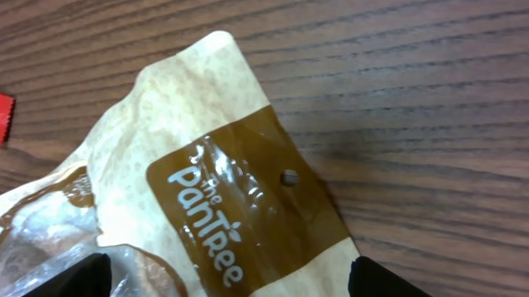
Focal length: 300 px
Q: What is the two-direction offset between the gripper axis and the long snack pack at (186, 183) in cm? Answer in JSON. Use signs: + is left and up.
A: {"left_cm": 2.0, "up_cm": 0.9}
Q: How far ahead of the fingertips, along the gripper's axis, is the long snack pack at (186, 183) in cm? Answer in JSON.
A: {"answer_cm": 4.1}
